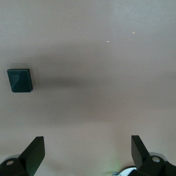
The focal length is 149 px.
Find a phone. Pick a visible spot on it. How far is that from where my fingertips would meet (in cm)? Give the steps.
Where the fingertips would meet: at (87, 138), depth ≈ 16.4 cm
Phone: at (19, 79), depth ≈ 50.3 cm
Ahead = object depth - fingertip depth = 50.3 - 16.4 = 33.9 cm
Right of the fingertips ≈ -25.6 cm
Down from the fingertips ≈ -7.7 cm
Straight-line distance = √(ahead² + right² + down²) = √(33.9² + (-25.6)² + (-7.7)²) = 43.2 cm
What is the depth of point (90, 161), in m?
0.65
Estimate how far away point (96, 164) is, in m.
0.66
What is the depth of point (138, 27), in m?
0.45
